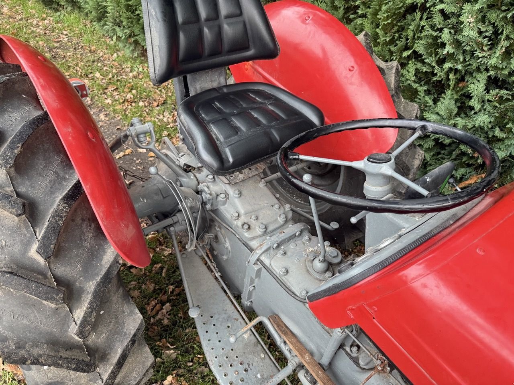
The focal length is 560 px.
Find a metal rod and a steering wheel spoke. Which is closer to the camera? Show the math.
Metal rod: pixel (181, 267), depth ≈ 162.9 cm
Steering wheel spoke: pixel (333, 161), depth ≈ 122.4 cm
Depths: 122.4 < 162.9
Closer: steering wheel spoke
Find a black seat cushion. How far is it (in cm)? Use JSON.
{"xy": [242, 124], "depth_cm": 159.8}
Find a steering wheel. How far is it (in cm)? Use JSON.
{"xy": [386, 169], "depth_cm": 112.8}
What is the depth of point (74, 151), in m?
1.159
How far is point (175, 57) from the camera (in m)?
1.619
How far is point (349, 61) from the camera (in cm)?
162.3
